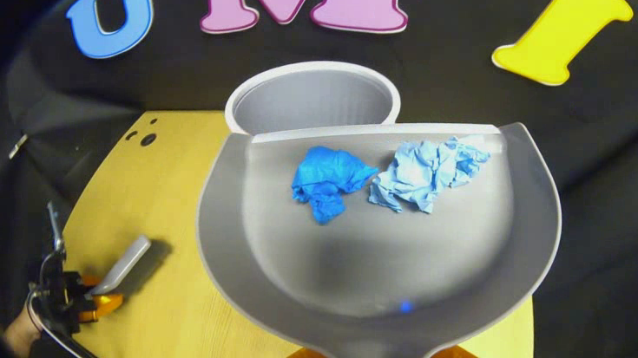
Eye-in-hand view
What distance is the point at (345,185) from the camera at? A rough figure will do. Tell me briefly. Around 174 millimeters.
Q: distance between the point at (345,185) and the point at (278,252)? A rough figure will do. Tell me briefly. The distance is about 63 millimeters.
Judging from the image, how far is the point at (212,289) from the point at (180,184)? A rough figure will do. Tell me briefly. Just about 249 millimeters.
How far is the point at (290,169) from me, looking through this camera? A rough figure will do. Tell me briefly. It's 192 millimeters away.
